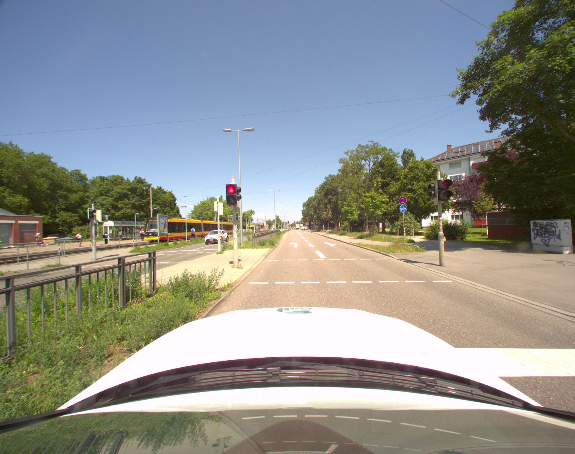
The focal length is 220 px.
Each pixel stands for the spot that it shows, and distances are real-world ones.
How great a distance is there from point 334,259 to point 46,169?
84.9 metres

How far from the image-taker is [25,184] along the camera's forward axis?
4528 centimetres

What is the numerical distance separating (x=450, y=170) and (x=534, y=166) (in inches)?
1589

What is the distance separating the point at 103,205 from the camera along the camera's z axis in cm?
4873

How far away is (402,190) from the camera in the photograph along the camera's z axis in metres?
32.7

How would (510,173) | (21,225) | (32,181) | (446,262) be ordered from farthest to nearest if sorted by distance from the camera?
1. (32,181)
2. (21,225)
3. (510,173)
4. (446,262)

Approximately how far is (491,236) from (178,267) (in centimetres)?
2313

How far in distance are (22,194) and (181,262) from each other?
6358 centimetres

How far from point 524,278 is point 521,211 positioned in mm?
9689

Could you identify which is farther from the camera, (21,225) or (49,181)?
(49,181)

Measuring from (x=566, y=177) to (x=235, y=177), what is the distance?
14405 millimetres

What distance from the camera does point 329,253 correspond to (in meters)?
12.2

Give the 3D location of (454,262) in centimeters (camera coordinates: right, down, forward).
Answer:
(614, 135, 811)

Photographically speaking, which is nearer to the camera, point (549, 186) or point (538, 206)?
point (549, 186)

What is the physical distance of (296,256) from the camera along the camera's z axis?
36.2 ft

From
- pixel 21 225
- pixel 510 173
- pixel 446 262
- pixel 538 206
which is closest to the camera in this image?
pixel 446 262

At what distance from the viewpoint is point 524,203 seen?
11.4 metres

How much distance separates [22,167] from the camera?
144 ft

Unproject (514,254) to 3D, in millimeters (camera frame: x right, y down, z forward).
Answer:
(9089, 1173, 8753)

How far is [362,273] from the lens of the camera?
6.75 m

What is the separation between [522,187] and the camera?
11.3 metres

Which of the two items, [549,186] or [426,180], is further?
[426,180]

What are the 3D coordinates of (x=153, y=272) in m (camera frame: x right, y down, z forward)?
(-2.89, 0.97, 4.51)
